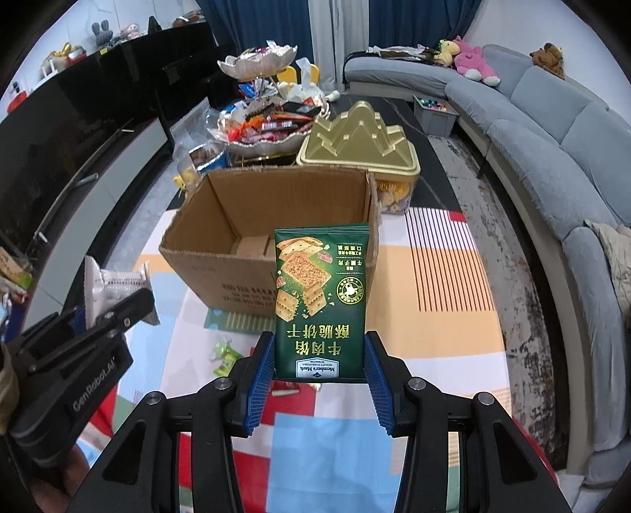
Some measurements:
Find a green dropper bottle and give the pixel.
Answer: not in view
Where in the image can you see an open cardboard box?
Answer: (244,221)
